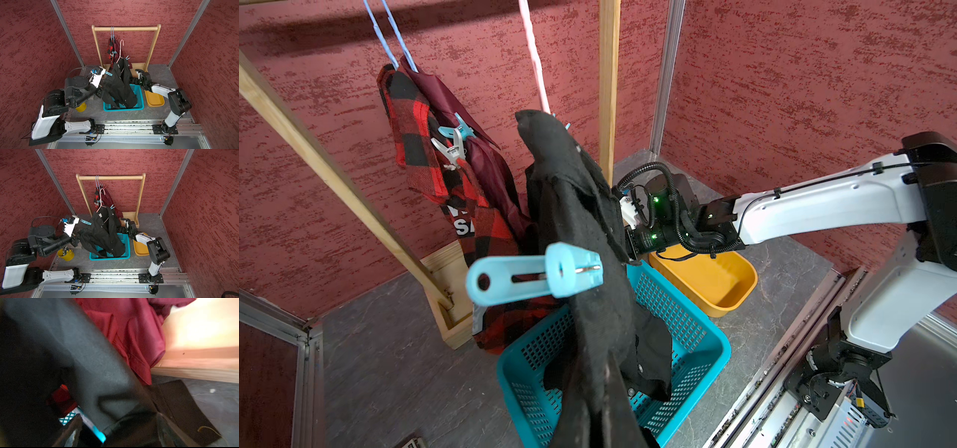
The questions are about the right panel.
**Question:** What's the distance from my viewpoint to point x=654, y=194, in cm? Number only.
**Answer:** 41.7

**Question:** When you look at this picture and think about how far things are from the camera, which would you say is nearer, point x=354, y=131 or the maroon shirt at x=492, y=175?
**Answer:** maroon shirt at x=492, y=175

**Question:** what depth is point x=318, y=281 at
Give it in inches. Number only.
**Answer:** 23.1

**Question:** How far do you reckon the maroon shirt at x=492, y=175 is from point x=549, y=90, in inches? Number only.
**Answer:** 17.6

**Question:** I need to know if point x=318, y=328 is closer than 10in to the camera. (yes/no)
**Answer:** No

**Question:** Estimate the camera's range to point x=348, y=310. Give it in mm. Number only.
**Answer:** 613

